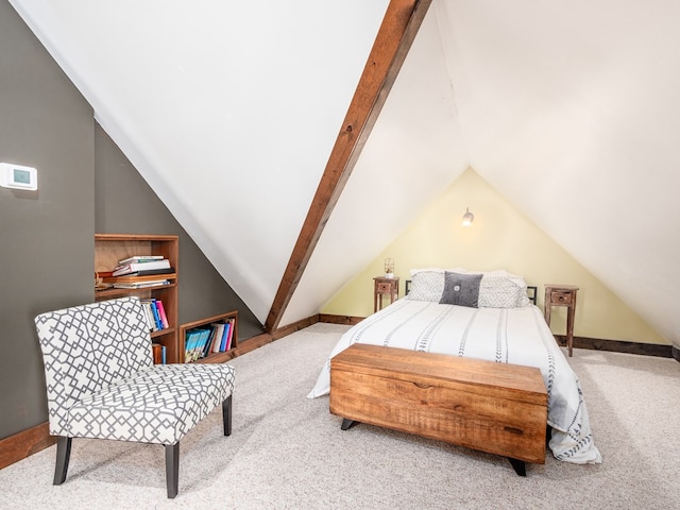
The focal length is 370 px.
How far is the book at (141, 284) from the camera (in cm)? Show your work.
Edge pixels: (112, 286), (170, 282)
True size ~ 39.3 cm
Size in the image = sqrt((170 - 112)**2 + (286 - 282)**2) = 58 px
Depth = focal length * true size / size in the image = 370 * 39.3 / 58 = 250.7 cm
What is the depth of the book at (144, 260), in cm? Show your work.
Edge pixels: (118, 261), (163, 256)
True size ~ 31.7 cm
Size in the image = sqrt((163 - 118)**2 + (261 - 256)**2) = 45 px
Depth = focal length * true size / size in the image = 370 * 31.7 / 45 = 260.6 cm
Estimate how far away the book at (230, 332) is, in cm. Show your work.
Edge pixels: (231, 318), (228, 350)
True size ~ 31.2 cm
Size in the image = sqrt((231 - 228)**2 + (350 - 318)**2) = 32 px
Depth = focal length * true size / size in the image = 370 * 31.2 / 32 = 360.8 cm
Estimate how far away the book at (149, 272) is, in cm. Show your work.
Edge pixels: (129, 274), (175, 270)
True size ~ 32.5 cm
Size in the image = sqrt((175 - 129)**2 + (274 - 270)**2) = 46 px
Depth = focal length * true size / size in the image = 370 * 32.5 / 46 = 261.4 cm
